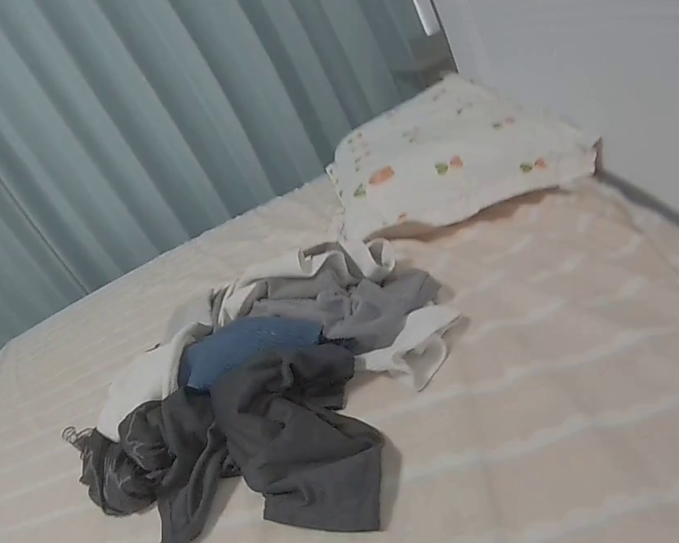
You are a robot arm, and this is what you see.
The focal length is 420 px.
Compute the depth of the spot at pixel (77, 152) in camera coordinates. Reply in plain English. About 151.5 cm.
How far away from the viewer does the spot at pixel (406, 424) sit? Reply in plain English. The depth is 37.5 cm.
I'd like the distance from the camera to the spot at pixel (243, 245). Reply in plain English. That's 103.1 cm.
Between the spot at pixel (243, 245) and the spot at pixel (406, 424), how far is it? Reply in plain English. My estimate is 74.9 cm.
